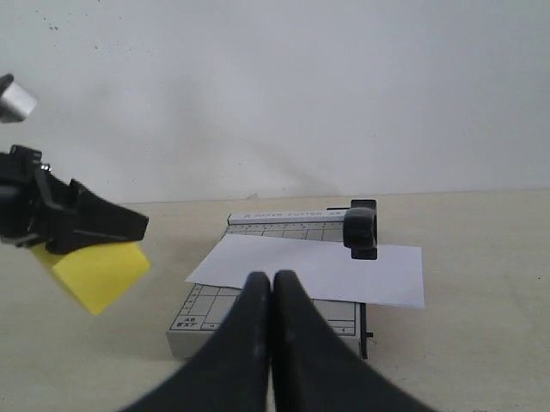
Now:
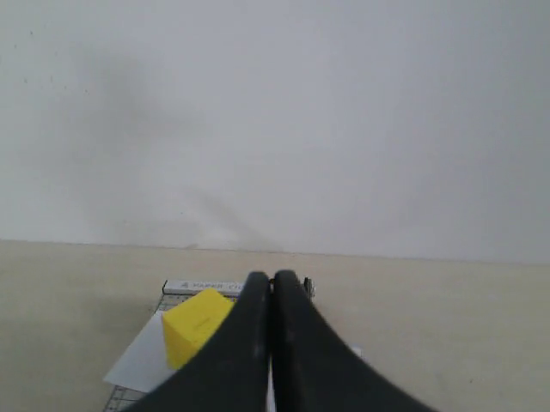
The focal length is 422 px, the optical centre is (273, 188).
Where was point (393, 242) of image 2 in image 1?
[451, 174]
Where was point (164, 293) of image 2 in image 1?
[229, 224]
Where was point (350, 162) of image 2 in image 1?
[399, 93]
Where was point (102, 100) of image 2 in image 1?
[163, 60]
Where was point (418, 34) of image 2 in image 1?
out of view
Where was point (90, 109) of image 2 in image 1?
[153, 69]
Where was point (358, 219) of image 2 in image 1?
[413, 152]
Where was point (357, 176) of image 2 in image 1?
[408, 106]
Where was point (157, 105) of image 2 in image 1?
[211, 57]
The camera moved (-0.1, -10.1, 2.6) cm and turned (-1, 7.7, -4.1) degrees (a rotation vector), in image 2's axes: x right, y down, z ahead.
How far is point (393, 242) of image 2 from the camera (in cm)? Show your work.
Same point in image 1: (451, 174)
Lens distortion: small
With the camera's turn undone = (451, 174) rotated by (1, -7.7, 4.1) degrees = (388, 178)
Shift in y = 178 - 242 = -64 px
Pixels from centre = 178 - 188 = -10 px
Depth = (focal length * move down - pixels from centre * move ahead) / shift = (422 * (-10.1) - (-10) * 2.6) / (-64) = (-4262.2 - (-26)) / (-64) = -4236.2 / (-64) = 66.2 cm
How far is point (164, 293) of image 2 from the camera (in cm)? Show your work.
Same point in image 1: (229, 224)
Lens distortion: small
With the camera's turn undone = (229, 224) rotated by (1, -7.7, 4.1) degrees = (168, 212)
Shift in y = 212 - 293 = -81 px
Pixels from centre = 212 - 188 = 24 px
Depth = (focal length * move down - pixels from centre * move ahead) / shift = (422 * (-10.1) - 24 * 2.6) / (-81) = (-4262.2 - 62.4) / (-81) = -4324.6 / (-81) = 53.4 cm
